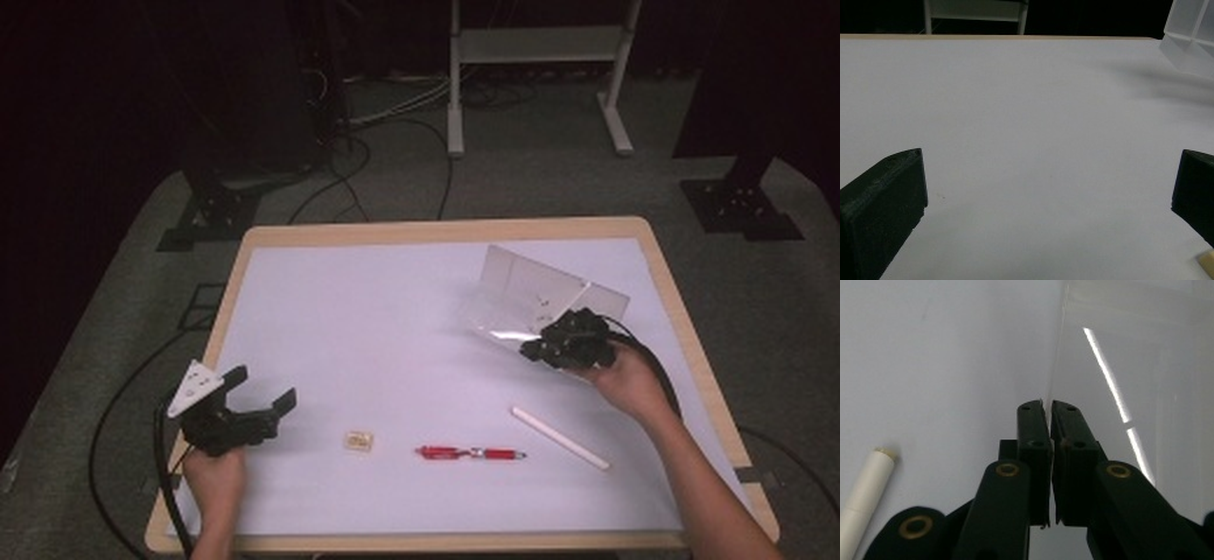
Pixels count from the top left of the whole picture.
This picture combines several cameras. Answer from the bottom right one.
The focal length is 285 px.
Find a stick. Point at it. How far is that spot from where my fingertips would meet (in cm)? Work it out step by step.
Where the fingertips would meet: at (1039, 419), depth ~ 11.2 cm
Stick: at (861, 501), depth ~ 13.2 cm
Ahead = object depth - fingertip depth = 13.2 - 11.2 = 2.0 cm
Right of the fingertips ~ -8.1 cm
Down from the fingertips ~ 4.0 cm
Distance = sqrt(ahead**2 + right**2 + down**2) = sqrt(2.0**2 + (-8.1)**2 + 4.0**2) = 9.3 cm
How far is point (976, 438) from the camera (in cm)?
15.4
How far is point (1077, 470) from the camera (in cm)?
7.0
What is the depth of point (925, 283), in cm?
17.9
